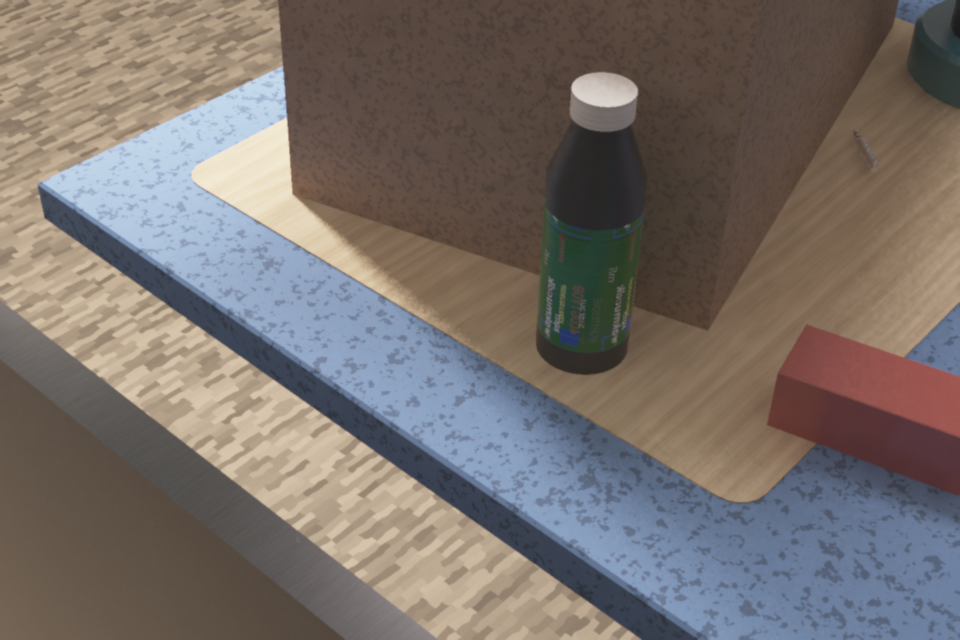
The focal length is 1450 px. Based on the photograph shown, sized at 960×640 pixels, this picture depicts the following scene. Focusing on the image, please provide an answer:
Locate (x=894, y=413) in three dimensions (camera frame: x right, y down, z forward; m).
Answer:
(0.192, 0.043, 0.672)

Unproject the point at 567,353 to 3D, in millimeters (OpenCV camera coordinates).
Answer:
(44, 17, 733)

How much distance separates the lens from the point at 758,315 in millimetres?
780

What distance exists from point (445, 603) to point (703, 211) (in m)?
1.078

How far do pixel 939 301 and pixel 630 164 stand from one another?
0.227 m

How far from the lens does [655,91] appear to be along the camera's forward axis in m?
0.698

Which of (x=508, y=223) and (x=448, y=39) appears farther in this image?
(x=508, y=223)

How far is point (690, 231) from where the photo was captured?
737mm

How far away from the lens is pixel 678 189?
0.725 metres

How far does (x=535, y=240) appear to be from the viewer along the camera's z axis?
0.789 m

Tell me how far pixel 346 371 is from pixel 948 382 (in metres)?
0.295

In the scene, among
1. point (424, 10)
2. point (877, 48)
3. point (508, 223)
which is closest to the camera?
point (424, 10)

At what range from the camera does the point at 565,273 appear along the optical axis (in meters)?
0.703

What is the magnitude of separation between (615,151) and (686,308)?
0.438 ft

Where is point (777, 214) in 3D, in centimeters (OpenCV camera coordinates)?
(17.4, -6.2, 84.8)

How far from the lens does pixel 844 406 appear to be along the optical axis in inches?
26.91

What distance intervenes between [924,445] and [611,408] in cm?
14.9

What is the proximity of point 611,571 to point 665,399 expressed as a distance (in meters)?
0.116

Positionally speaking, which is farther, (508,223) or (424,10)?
(508,223)

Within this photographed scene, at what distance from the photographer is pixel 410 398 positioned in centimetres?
72.5

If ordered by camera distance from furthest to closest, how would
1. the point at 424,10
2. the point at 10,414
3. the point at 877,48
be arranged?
the point at 877,48 > the point at 424,10 > the point at 10,414

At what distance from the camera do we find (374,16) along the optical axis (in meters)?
0.751

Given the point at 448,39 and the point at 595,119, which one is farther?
the point at 448,39
